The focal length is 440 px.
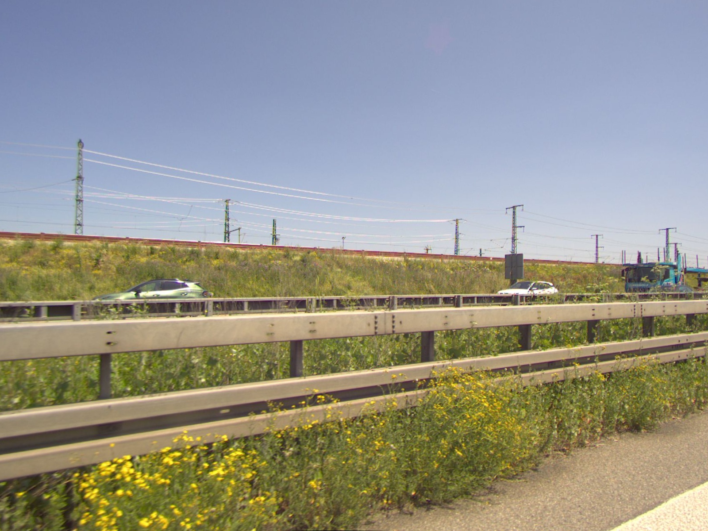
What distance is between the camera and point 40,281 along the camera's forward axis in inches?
456

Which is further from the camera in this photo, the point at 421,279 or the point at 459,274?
the point at 459,274

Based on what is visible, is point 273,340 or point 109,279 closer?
point 273,340

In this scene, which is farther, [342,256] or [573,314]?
[342,256]

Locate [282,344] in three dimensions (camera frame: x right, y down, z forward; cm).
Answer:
(-55, 58, 332)

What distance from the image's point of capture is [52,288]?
11.8 m

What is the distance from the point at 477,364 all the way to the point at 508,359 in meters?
0.71

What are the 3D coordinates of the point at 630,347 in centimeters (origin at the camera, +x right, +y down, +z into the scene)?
(334, 95, 540)

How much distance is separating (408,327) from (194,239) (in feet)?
105

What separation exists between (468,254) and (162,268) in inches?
1315

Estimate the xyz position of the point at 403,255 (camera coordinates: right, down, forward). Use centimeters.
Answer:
(457, -94, 4103)

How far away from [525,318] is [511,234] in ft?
231

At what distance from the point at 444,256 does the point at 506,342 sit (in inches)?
1689

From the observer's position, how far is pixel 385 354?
3917mm

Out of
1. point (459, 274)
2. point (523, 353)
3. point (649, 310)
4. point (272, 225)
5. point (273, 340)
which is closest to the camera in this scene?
point (273, 340)

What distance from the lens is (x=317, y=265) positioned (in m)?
31.7

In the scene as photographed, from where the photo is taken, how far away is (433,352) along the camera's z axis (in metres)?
4.45

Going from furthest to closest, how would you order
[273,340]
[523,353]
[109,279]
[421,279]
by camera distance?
[421,279] → [109,279] → [523,353] → [273,340]

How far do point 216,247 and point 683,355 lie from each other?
2930 cm

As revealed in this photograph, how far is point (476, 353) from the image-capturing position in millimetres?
4163

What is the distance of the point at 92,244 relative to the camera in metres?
27.7

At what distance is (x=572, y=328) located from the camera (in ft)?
18.2

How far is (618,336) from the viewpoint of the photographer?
5584 millimetres
